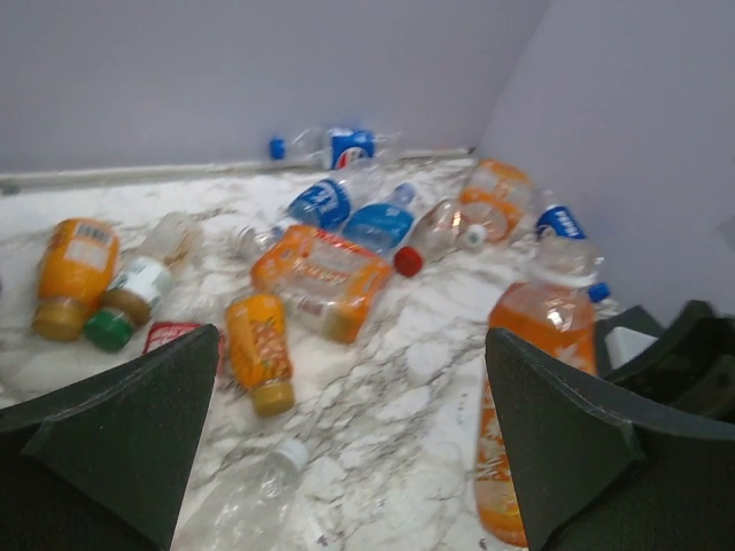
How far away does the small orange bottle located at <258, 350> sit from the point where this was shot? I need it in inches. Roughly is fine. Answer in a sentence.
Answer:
From the lens, the small orange bottle located at <258, 350> is about 17 inches away.
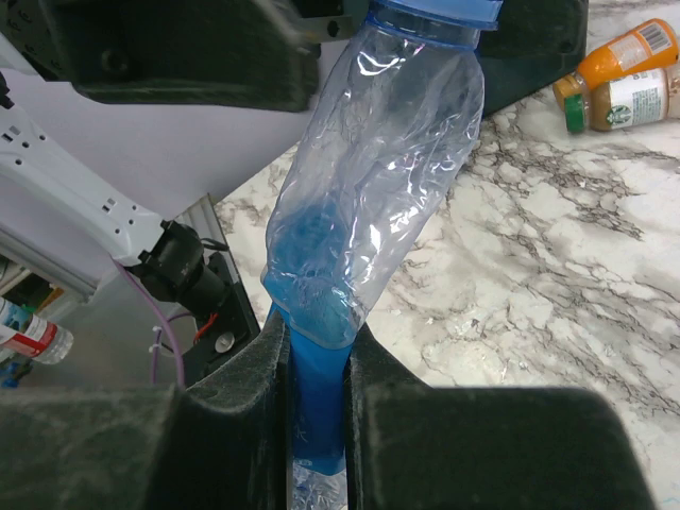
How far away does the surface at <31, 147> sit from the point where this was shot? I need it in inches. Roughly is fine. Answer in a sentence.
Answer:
From the lens, the surface at <31, 147> is about 16 inches away.
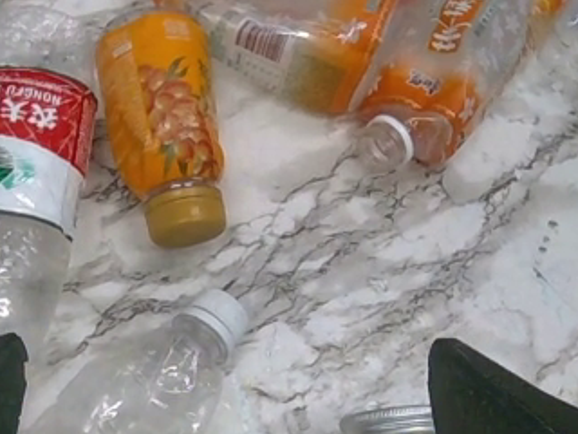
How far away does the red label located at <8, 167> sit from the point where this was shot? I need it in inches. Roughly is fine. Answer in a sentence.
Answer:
From the lens, the red label located at <8, 167> is about 13 inches away.
